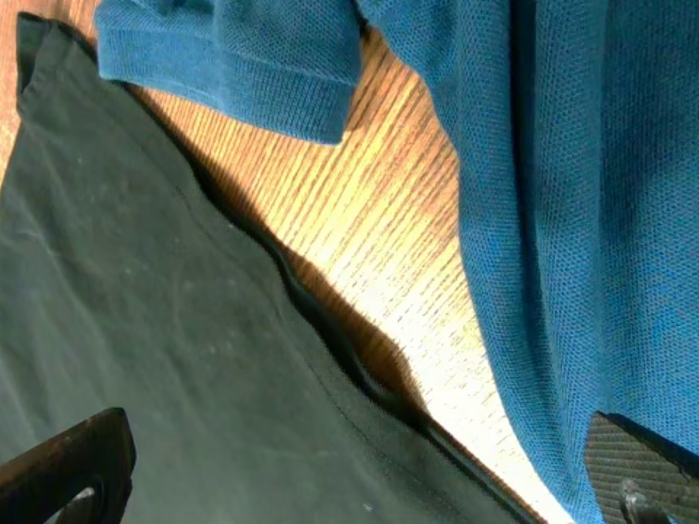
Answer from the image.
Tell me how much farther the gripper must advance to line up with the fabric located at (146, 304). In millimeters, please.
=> About 125 mm
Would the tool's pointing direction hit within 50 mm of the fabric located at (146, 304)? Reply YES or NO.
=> NO
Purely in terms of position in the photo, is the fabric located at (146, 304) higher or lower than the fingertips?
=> Higher
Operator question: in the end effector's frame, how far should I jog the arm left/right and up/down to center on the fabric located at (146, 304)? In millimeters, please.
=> Left by 108 mm / down by 42 mm
